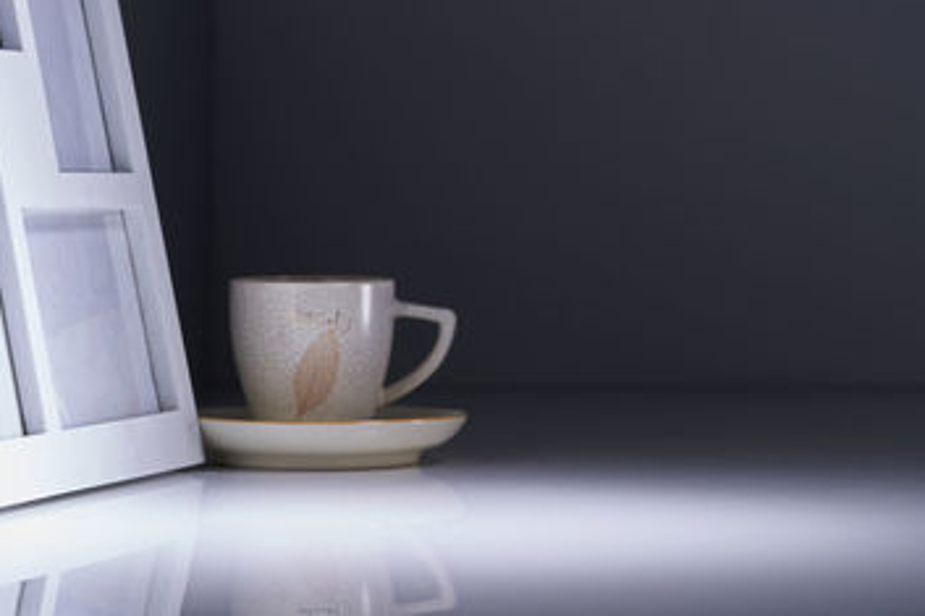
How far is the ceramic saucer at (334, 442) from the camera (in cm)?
164.2
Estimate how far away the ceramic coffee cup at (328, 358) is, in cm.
165.3
